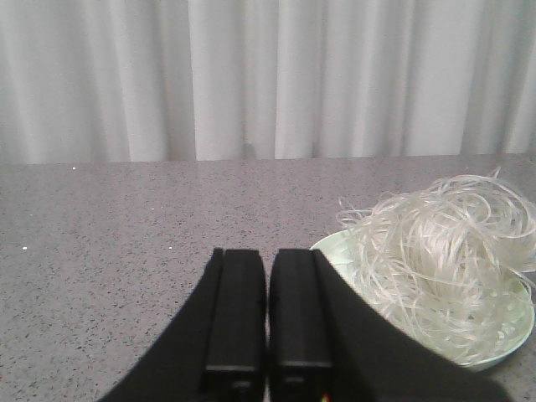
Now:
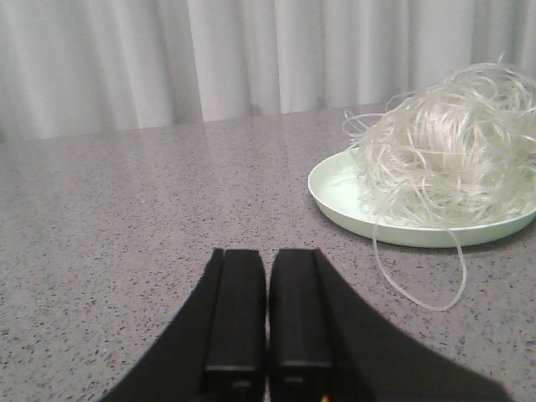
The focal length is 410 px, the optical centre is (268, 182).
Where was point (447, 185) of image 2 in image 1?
[436, 313]
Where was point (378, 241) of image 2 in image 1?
hidden
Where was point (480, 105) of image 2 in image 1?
[471, 229]
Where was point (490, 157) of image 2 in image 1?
[479, 293]
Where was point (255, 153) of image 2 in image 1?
[246, 213]
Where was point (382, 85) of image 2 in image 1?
[376, 138]
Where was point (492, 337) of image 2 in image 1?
out of view
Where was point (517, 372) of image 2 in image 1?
out of view
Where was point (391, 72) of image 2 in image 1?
[386, 126]
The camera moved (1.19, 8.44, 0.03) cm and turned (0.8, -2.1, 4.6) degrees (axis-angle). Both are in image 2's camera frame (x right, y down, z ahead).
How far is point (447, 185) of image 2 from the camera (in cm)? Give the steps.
Same point in image 1: (436, 313)
Lens distortion: small
Corrected for the turn = (436, 313) rotated by (-0.8, 2.1, -4.6) degrees = (465, 307)
Parallax in y = 307 − 185 = 122 px
Pixels from centre = 307 − 182 = 125 px
Depth = (focal length × move down − pixels from centre × move ahead) / parallax = (410 × 8.44 − 125 × 0.03) / 122 = (3460.4 − 3.75) / 122 = 3456.65 / 122 = 28.3 cm
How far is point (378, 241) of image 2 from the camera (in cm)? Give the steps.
Same point in image 1: hidden, so can't triangulate
Estimated depth ≈ 29.8 cm
